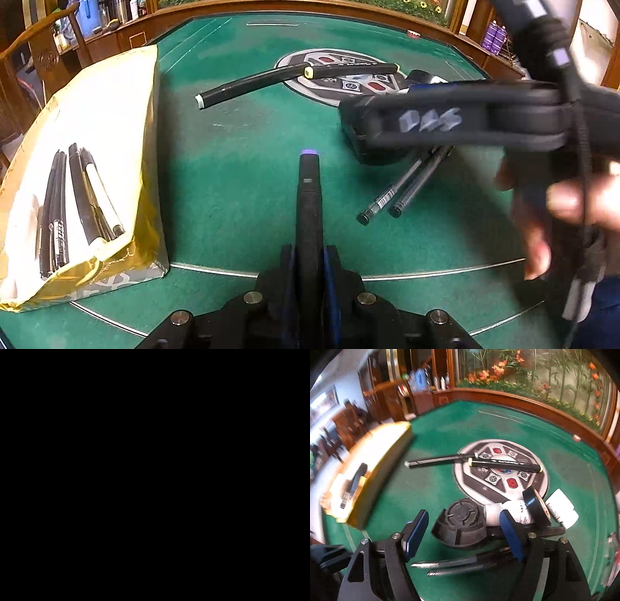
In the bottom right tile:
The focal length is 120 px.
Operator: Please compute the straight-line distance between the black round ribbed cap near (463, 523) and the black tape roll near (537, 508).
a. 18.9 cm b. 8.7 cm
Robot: b. 8.7 cm
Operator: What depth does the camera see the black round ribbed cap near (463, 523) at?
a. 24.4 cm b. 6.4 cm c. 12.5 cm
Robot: c. 12.5 cm
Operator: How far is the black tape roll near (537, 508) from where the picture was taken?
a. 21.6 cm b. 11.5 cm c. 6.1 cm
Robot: b. 11.5 cm
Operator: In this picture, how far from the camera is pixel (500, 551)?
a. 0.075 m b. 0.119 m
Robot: b. 0.119 m
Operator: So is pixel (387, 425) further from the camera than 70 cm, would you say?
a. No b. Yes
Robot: a. No
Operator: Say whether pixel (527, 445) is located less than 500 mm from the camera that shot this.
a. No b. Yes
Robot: b. Yes
